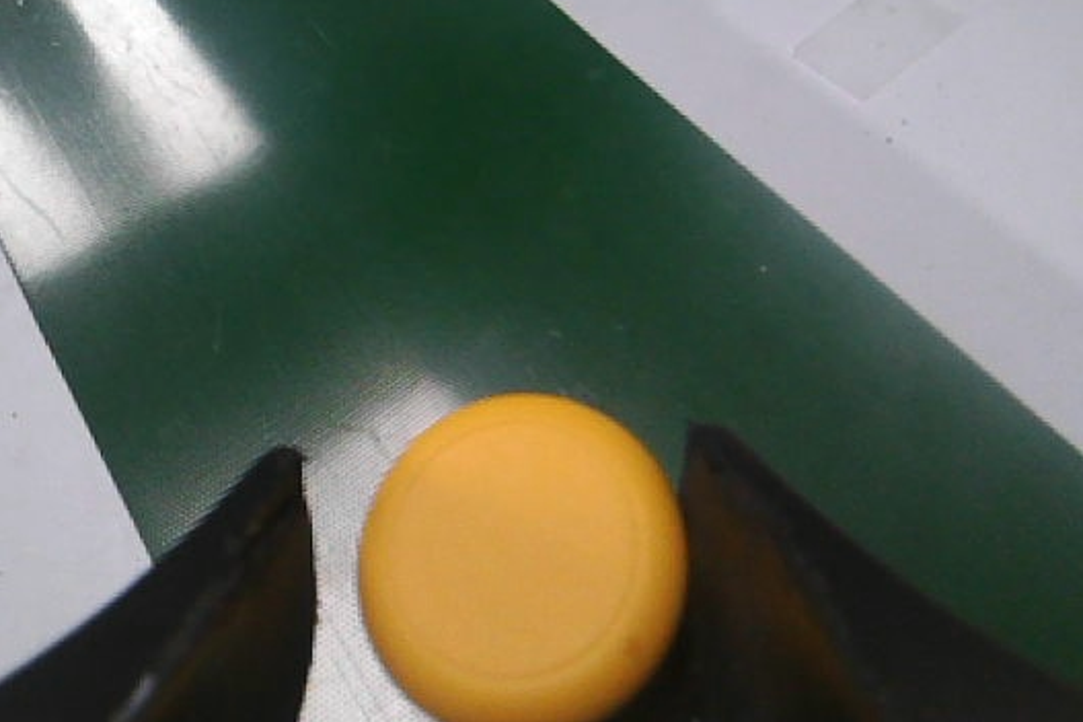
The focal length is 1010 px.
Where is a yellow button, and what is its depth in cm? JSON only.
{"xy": [525, 550], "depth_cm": 11.3}
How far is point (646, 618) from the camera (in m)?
0.11
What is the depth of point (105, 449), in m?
0.21
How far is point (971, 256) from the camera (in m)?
0.28
